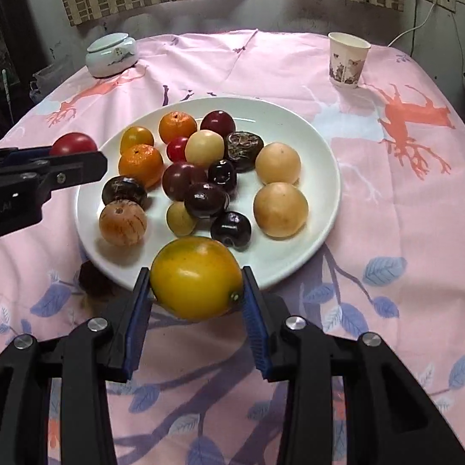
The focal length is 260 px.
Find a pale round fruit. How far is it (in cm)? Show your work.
Pixel: (280, 205)
Opposite edges: (280, 182), (280, 238)
Size in the image = 238 - 182 = 56 px
Real size ≈ 4.4 cm
Depth = focal length × real size / size in the image = 260 × 4.4 / 56 = 20.4 cm
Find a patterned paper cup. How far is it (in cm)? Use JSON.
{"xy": [348, 50], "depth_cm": 29.1}
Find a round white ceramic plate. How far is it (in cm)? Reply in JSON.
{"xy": [273, 259], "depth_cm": 19.2}
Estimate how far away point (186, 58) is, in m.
0.498
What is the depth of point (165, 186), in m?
0.232
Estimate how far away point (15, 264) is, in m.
0.244
